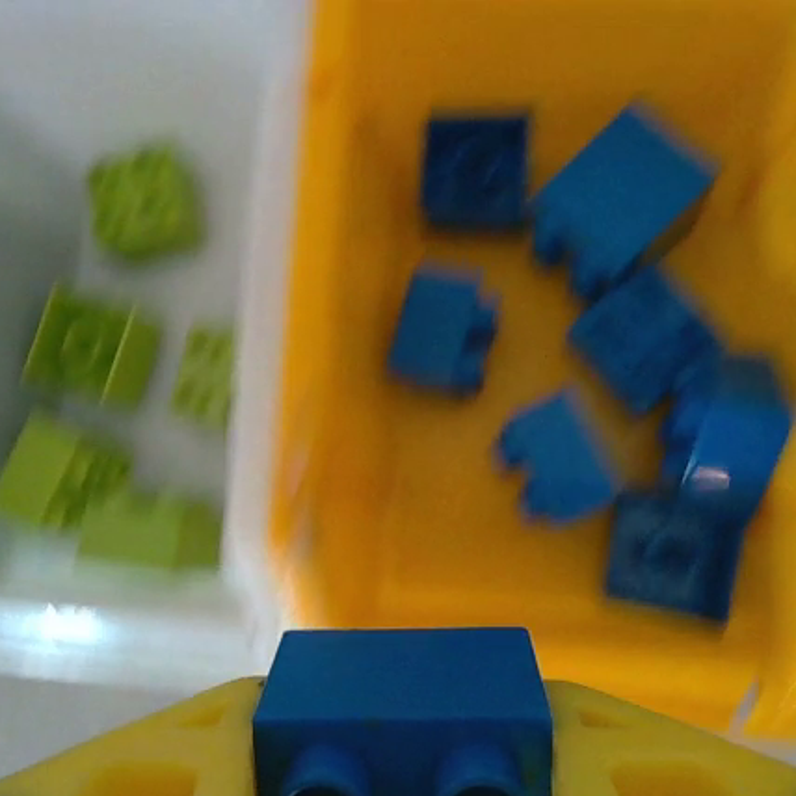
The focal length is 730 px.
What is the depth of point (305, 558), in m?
0.158
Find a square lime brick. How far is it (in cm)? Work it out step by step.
Location: (60, 471)
Opposite edges: (39, 527), (84, 433)
Size in pixels = √((84 − 39)² + (527 − 433)²) = 104 px
True size ≈ 3.1 cm
Depth = focal length × true size / size in pixels = 730 × 3.1 / 104 = 21.8 cm
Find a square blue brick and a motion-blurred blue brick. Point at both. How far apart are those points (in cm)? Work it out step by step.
Square blue brick: pixel (473, 160), depth ≈ 21.3 cm
Motion-blurred blue brick: pixel (614, 207), depth ≈ 19.3 cm
Offset in the image plane ≈ 4.1 cm
Depth offset = 21.3 − 19.3 = 2.0 cm
Total distance = √(offset in the image plane² + depth offset²) = √(4.1² + 2.0²) = 4.6 cm
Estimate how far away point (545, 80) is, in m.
0.194
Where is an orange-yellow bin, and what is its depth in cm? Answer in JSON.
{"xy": [398, 529], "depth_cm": 22.4}
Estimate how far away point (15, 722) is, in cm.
24.8
